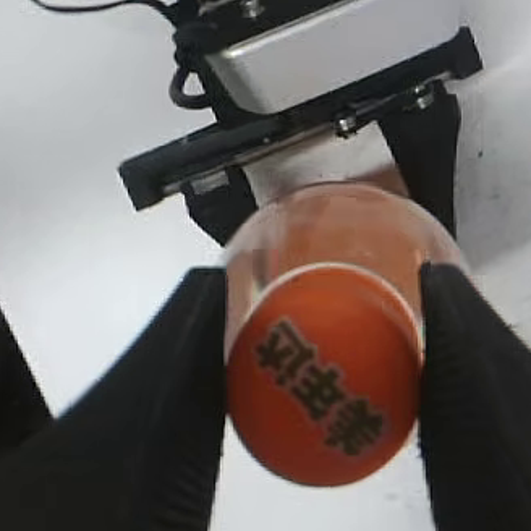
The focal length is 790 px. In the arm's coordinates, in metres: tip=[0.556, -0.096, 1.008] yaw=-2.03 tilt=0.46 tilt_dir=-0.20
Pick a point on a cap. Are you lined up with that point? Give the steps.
Cap: pixel (322, 395)
Where the gripper would land: (326, 334)
Gap right in the image ≈ 0.000 m
Gap up in the image ≈ -0.005 m
Image right, in the arm's axes = (cos(yaw), sin(yaw)) = (cos(-2.03), sin(-2.03)) = (-0.443, -0.896)
Image up, in the arm's axes = (-sin(yaw), cos(yaw)) = (0.896, -0.443)
Move = gap right × image right + gap up × image up = 0.000 × (-0.443, -0.896) + (-0.005) × (0.896, -0.443) = (-0.004, 0.002) m
New position = tip + move = (0.556, -0.096) + (-0.004, 0.002) = (0.552, -0.094) m
Length of the move = √((-0.004)² + 0.002²) = 0.004 m
Lined up (within 0.02 m)? 0.004 < 0.02, so yes
